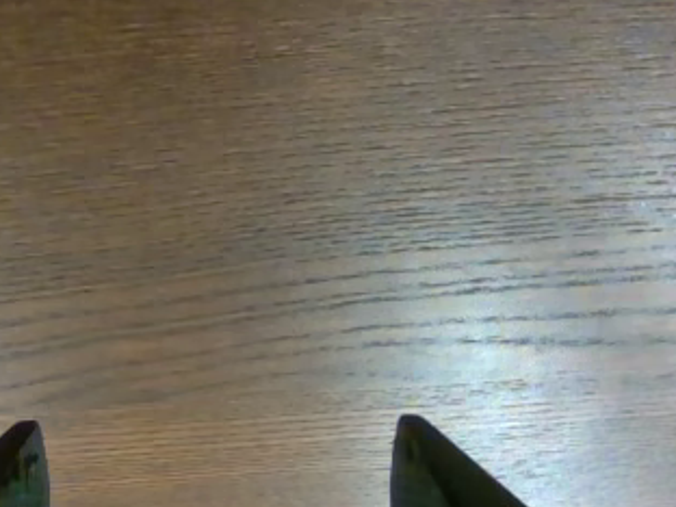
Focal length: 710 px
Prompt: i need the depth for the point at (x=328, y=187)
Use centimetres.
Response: 15.8 cm

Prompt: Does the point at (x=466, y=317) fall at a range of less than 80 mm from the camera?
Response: No

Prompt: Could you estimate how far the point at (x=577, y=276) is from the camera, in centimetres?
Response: 18.8 cm

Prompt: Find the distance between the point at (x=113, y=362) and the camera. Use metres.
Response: 0.171 m

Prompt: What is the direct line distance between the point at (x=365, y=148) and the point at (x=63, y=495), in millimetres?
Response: 128 mm

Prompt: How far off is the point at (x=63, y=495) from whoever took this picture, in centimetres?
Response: 19.2 cm

